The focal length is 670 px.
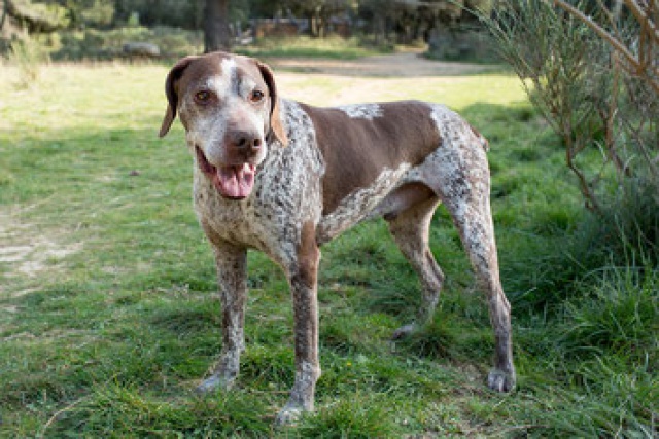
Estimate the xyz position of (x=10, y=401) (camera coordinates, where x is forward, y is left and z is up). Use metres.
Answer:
(3.19, 1.52, -0.87)

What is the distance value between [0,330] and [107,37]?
914 inches

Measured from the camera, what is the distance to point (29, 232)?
5.99 meters

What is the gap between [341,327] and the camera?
3904 millimetres

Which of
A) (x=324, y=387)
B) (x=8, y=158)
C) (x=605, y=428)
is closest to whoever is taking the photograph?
(x=605, y=428)

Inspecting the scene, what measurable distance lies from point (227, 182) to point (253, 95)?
0.41 metres

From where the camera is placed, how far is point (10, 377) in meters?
3.37

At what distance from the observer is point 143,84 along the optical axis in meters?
15.0

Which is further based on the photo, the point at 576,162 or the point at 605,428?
the point at 576,162

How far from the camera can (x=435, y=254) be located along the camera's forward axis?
16.3 feet

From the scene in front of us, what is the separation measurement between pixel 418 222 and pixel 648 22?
188cm

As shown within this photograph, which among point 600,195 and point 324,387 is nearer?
point 324,387

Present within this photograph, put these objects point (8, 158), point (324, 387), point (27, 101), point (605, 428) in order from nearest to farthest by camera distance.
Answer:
point (605, 428), point (324, 387), point (8, 158), point (27, 101)

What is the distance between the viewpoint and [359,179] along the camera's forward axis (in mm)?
3453

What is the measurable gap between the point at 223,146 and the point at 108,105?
35.2 ft

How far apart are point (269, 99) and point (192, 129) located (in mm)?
376

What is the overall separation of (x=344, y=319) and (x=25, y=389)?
1.79 metres

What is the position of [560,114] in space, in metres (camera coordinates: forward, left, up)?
(4.46, -1.54, 0.70)

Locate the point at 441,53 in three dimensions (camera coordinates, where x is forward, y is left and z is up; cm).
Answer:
(2570, -430, 638)

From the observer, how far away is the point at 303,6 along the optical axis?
1280 inches

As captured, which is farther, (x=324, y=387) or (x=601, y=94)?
(x=601, y=94)

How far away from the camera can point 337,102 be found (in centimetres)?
1286

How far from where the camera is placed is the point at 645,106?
173 inches
